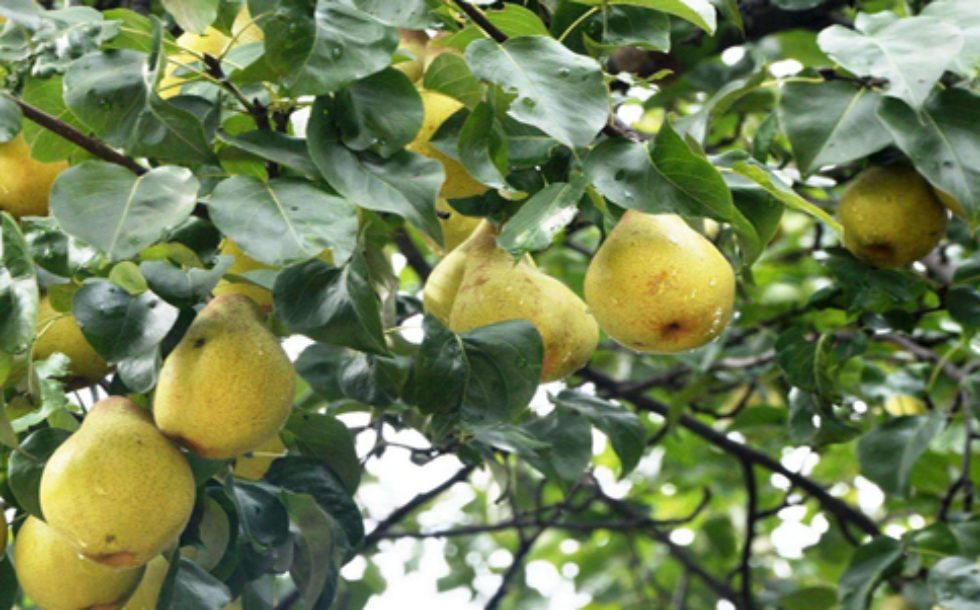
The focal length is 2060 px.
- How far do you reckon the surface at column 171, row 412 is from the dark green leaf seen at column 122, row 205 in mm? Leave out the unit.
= 147
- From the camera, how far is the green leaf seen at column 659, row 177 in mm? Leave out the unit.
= 1115
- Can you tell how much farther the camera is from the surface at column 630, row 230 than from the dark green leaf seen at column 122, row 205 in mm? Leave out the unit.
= 168
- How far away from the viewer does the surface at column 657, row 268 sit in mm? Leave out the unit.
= 1165
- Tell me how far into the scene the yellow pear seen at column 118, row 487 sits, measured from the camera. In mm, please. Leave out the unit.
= 1102
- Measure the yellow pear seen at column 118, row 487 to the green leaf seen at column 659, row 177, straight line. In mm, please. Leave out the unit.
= 335
